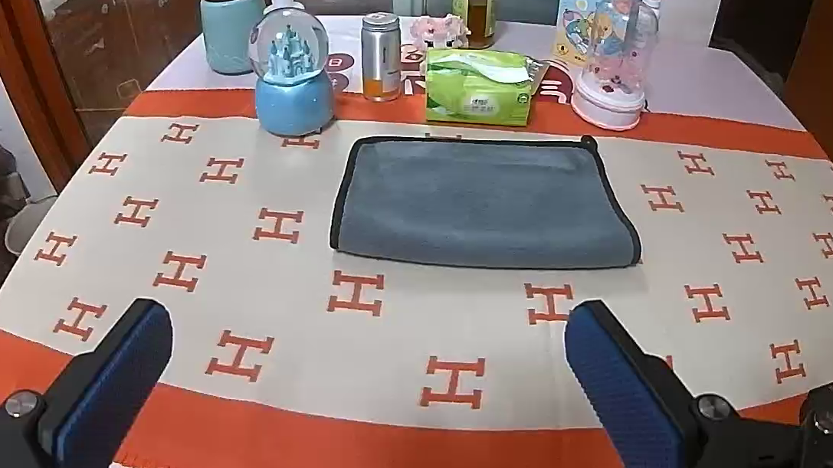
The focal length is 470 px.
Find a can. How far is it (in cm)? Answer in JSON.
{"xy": [380, 56], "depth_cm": 60.8}
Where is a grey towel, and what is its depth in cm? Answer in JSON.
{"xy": [482, 204], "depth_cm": 47.1}
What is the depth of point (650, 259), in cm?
41.3
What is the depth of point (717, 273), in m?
0.39
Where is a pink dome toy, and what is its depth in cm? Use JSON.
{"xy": [616, 70], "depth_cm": 55.0}
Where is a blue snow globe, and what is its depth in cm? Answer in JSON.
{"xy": [292, 81], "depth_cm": 55.2}
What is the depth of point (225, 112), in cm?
64.1
